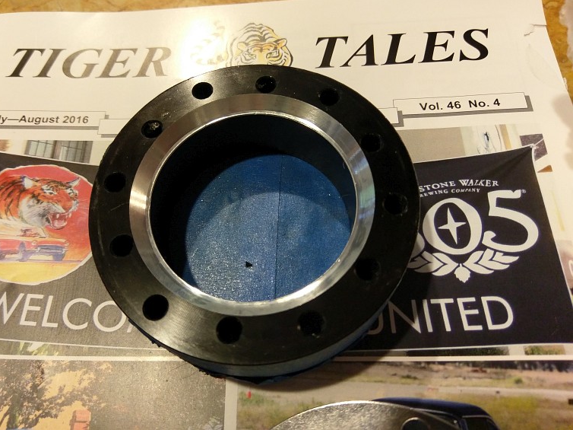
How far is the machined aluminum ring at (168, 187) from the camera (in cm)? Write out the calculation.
Endpoints: (88, 216), (420, 216)
True size: about 9.4 cm
Size in the image = 420 - 88 = 332 px
Focal length: about 480 px
Depth = focal length * true size / size in the image = 480 * 9.4 / 332 = 13.6 cm
